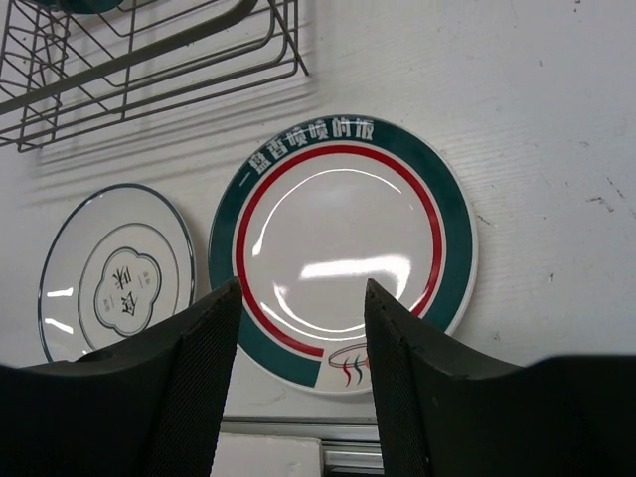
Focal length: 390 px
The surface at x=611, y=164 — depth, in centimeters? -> Roughly 24 centimetres from the viewpoint.
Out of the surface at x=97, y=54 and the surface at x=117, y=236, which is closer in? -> That's the surface at x=117, y=236.
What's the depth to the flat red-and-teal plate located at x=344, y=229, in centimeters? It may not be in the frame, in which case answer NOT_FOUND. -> Its depth is about 29 centimetres.
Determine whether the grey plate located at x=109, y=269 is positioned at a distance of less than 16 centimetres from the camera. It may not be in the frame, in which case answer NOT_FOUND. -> Nope
